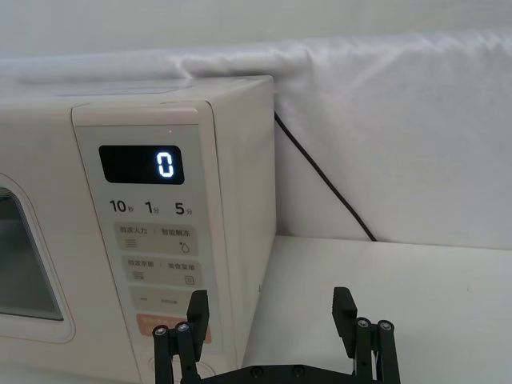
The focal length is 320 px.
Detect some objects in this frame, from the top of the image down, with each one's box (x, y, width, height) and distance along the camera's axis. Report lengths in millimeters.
- white cloth curtain: [0, 30, 512, 219], 414 mm
- white microwave oven: [0, 76, 275, 307], 199 mm

